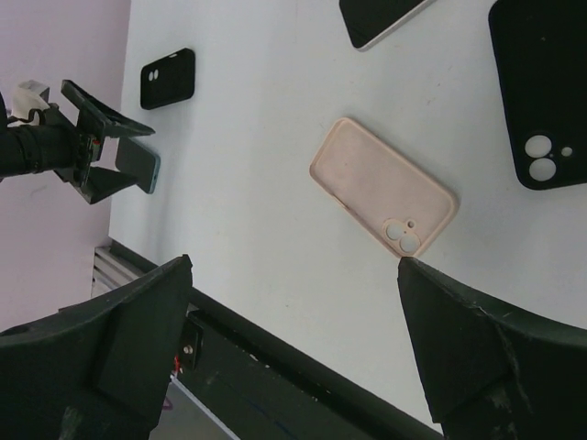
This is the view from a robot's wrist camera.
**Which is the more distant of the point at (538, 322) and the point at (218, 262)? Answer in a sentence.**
The point at (218, 262) is deeper.

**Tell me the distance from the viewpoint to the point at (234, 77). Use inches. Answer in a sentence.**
It's 19.1 inches away.

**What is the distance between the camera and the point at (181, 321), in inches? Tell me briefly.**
Depth: 5.4 inches.

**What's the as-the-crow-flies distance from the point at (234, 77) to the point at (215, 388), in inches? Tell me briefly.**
About 17.1 inches.

